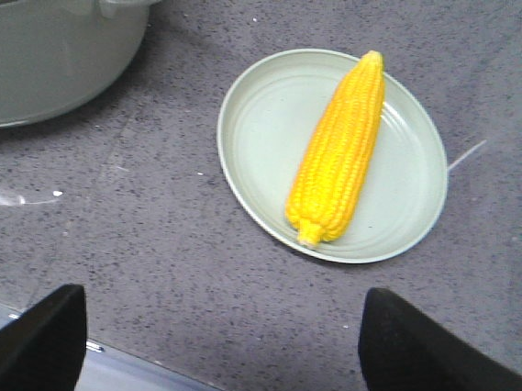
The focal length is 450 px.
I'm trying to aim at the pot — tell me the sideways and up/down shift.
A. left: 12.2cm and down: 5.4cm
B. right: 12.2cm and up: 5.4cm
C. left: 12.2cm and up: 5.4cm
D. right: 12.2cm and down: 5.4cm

C

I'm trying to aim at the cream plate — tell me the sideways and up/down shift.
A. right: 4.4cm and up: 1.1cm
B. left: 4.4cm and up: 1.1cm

A

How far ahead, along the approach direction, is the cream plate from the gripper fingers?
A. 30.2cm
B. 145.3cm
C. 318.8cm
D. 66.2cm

A

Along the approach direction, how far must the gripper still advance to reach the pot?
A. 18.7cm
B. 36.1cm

A

